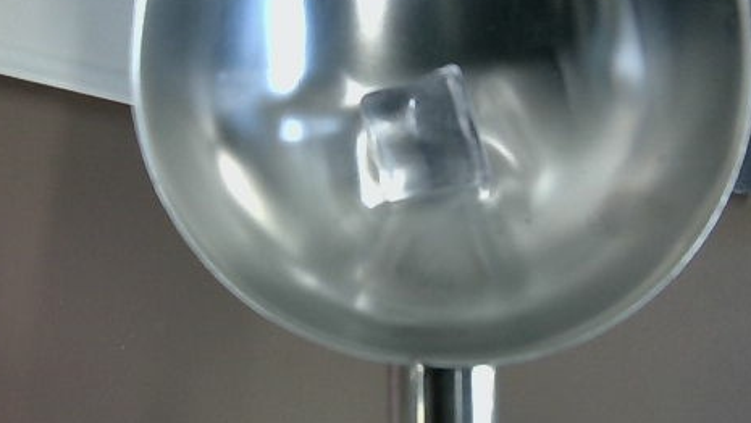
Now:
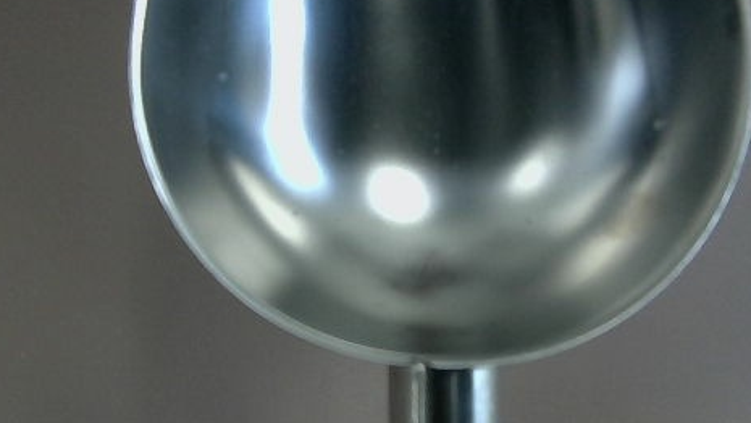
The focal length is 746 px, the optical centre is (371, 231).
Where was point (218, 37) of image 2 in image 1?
moved
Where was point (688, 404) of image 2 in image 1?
out of view
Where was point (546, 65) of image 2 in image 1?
moved
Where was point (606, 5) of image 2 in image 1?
moved
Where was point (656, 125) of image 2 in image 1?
moved
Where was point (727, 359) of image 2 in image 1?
out of view
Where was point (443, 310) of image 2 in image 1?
moved
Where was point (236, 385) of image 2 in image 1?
out of view
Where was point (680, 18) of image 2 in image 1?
moved
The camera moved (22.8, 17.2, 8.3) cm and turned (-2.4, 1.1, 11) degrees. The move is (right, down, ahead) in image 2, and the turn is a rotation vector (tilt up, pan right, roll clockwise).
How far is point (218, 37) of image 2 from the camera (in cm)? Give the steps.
In image 1: it moved, so can't triangulate
Estimated depth ≈ 13.3 cm
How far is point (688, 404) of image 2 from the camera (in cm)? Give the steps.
In image 1: out of view, so can't triangulate
Estimated depth ≈ 39.6 cm
